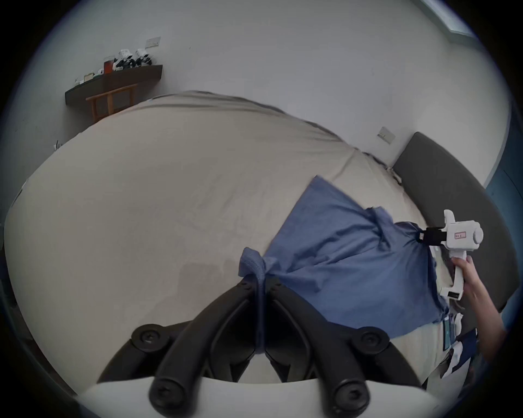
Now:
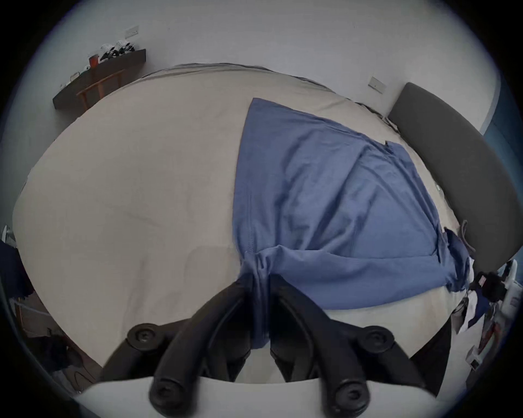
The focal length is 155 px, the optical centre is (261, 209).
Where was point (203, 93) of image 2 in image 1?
[208, 151]
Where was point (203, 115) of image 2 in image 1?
[205, 199]
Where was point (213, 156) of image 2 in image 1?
[215, 283]
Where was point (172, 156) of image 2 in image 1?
[169, 273]
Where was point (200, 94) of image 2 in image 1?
[204, 154]
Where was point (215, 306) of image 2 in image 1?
on the gripper
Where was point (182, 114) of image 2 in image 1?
[180, 193]
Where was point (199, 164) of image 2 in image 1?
[200, 293]
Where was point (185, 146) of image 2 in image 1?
[182, 260]
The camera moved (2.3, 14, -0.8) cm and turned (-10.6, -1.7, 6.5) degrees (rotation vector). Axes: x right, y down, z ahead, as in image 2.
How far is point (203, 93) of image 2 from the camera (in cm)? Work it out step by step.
Match in image 1: (208, 151)
Lens distortion: too large to triangulate
Depth by eye ~ 35.0 cm
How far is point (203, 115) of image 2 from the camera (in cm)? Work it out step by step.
Match in image 1: (205, 199)
Lens distortion: too large to triangulate
Depth by eye ~ 26.8 cm
